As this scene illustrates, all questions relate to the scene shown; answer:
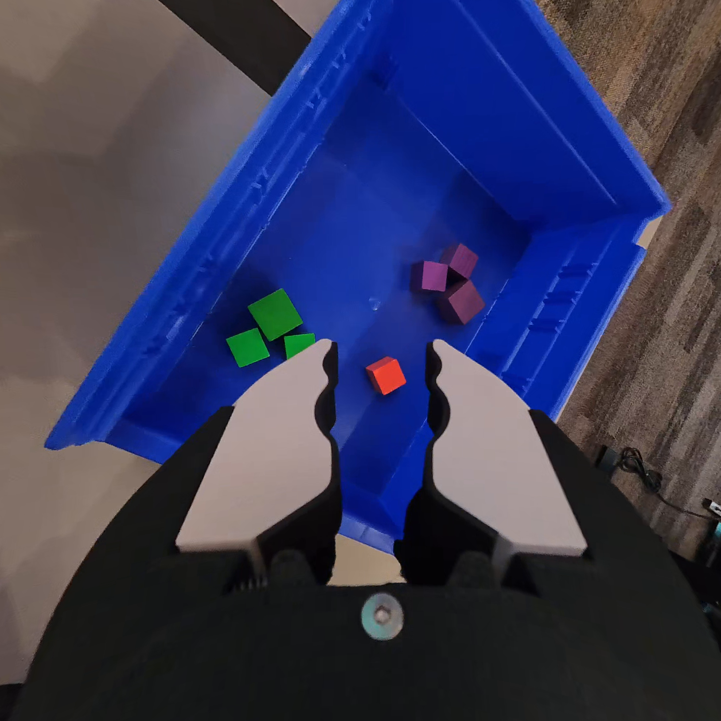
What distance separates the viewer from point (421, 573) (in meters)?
0.182

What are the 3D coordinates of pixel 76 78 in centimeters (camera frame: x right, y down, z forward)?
(-15.2, -15.3, 20.8)

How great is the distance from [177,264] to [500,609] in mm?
148

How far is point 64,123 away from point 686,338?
203.5cm

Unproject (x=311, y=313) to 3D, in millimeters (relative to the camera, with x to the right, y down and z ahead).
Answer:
(-33, -34, 259)

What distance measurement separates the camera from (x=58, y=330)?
0.220 meters

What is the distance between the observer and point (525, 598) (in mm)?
49

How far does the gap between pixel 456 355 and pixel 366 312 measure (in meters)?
0.162

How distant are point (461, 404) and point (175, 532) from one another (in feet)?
0.225

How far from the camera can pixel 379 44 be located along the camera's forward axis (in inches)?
9.00

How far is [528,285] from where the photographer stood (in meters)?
0.280

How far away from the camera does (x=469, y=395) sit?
0.097m

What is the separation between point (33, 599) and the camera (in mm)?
233

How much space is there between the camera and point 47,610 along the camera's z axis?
0.236m

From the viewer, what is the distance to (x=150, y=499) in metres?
0.072

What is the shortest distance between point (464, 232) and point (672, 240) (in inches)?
64.56

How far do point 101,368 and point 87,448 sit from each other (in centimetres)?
12.8

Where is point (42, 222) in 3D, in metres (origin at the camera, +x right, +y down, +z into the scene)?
(-0.174, -0.076, 0.212)
